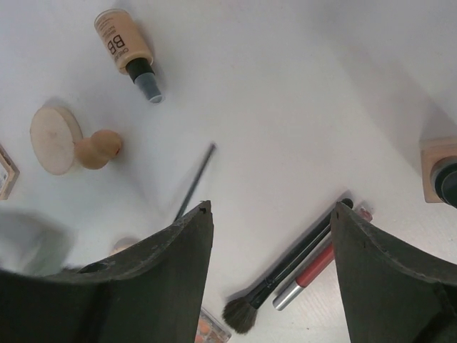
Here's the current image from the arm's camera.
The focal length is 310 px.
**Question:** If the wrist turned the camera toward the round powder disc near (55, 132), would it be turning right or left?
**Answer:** left

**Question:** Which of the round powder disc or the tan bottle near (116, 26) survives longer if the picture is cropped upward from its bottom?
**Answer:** the tan bottle

